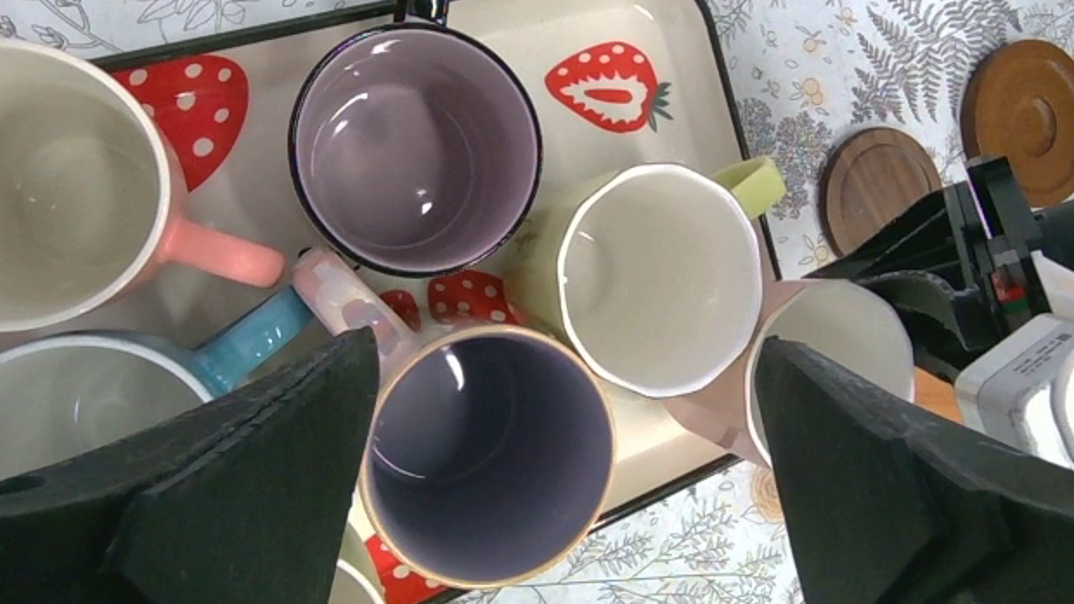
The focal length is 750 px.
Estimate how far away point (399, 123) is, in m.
0.34
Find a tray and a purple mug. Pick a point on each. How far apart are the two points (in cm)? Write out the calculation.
Tray: at (215, 87), depth ≈ 31.4 cm
Purple mug: at (414, 125), depth ≈ 34.2 cm
Offset in the image plane ≈ 7.9 cm
Depth offset = 34.2 - 31.4 = 2.8 cm
Distance = √(offset in the image plane² + depth offset²) = √(7.9² + 2.8²) = 8.4 cm
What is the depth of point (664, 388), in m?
0.27
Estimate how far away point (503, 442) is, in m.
0.35
